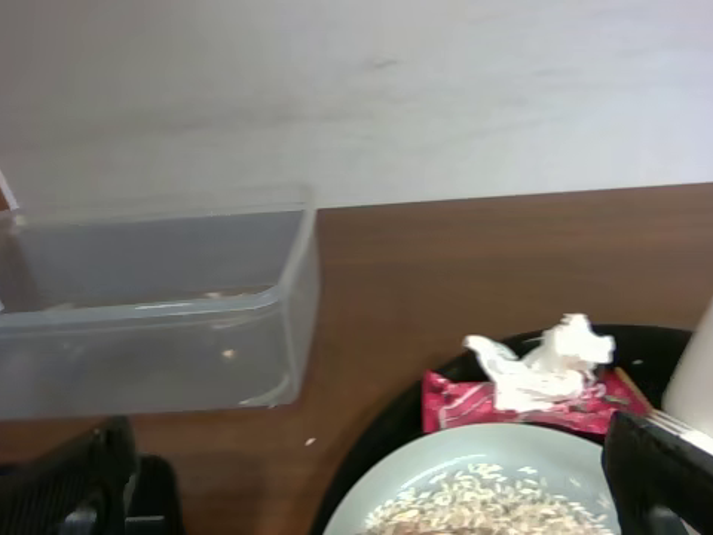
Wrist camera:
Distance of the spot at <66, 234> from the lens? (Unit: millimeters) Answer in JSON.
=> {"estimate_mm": 477}
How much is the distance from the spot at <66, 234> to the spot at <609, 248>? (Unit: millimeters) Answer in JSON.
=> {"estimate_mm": 534}
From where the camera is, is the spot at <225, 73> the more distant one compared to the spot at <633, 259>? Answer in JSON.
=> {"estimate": true}
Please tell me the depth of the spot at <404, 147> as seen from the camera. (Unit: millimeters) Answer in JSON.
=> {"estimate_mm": 584}
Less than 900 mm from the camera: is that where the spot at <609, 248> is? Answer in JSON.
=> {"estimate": true}
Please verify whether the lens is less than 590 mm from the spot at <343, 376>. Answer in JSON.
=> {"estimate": true}
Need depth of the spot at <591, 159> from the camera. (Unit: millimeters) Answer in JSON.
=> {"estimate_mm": 571}
